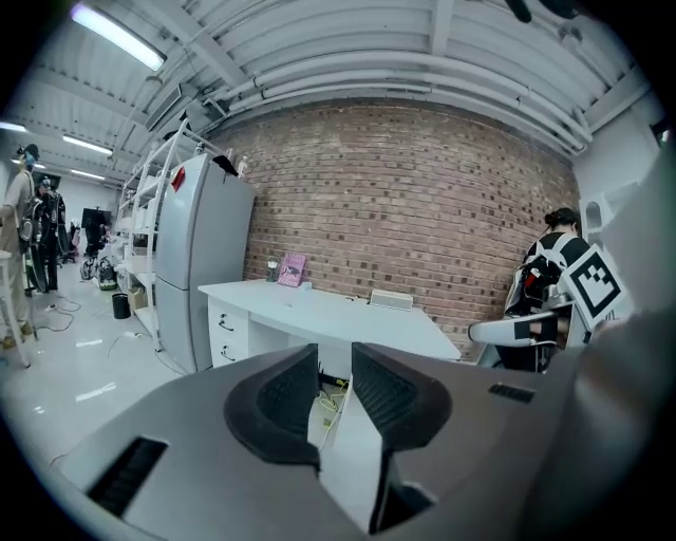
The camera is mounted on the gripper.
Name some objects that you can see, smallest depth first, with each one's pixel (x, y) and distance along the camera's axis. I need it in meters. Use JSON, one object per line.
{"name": "white rectangular box", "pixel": [378, 297], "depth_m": 0.925}
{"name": "pink book", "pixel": [292, 267], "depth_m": 1.142}

